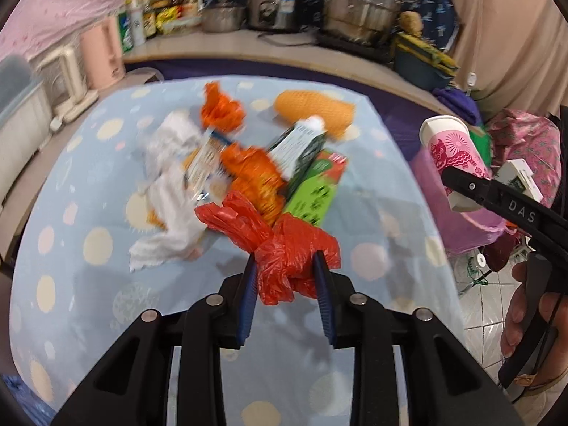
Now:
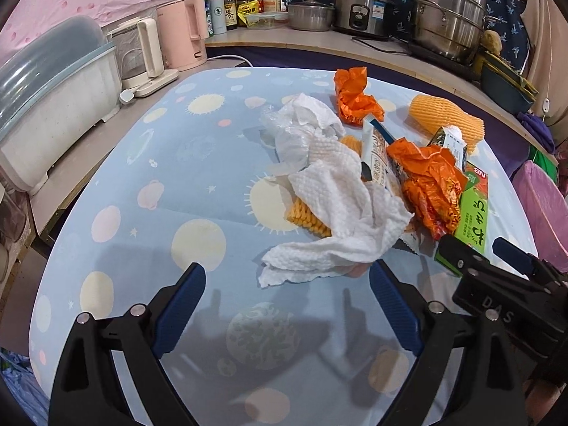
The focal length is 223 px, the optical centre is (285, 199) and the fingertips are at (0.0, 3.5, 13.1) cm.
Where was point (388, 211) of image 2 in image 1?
[190, 211]
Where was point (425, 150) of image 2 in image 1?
[244, 152]
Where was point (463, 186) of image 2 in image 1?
[286, 178]
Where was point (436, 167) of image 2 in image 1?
[251, 166]
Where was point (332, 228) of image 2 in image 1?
[167, 227]
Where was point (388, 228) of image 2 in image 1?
[192, 223]
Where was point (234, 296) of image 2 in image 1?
[116, 279]
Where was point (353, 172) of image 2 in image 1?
[174, 183]
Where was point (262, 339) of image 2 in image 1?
[132, 307]
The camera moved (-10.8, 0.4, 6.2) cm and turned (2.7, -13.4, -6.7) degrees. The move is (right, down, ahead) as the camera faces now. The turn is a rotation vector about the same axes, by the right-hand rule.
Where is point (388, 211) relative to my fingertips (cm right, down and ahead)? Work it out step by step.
In image 1: (190, 211)
Lens distortion: too large to triangulate
Depth: about 13.8 cm
Right of the camera: about 6.9 cm
Down from the camera: about 0.8 cm
From the fingertips = (right, down, depth) - fingertips = (6.9, 0.8, 13.8) - (0.0, 3.5, 13.1) = (6.9, -2.7, 0.7) cm
Between the fingers? no
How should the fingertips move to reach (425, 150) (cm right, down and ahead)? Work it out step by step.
In image 1: (244, 152)
Lens distortion: too large to triangulate
Depth: about 16.6 cm
Right of the camera: about 12.3 cm
Down from the camera: about -4.4 cm
From the fingertips = (right, down, depth) - fingertips = (12.3, -4.4, 16.6) - (0.0, 3.5, 13.1) = (12.3, -7.9, 3.5) cm
Between the fingers? no
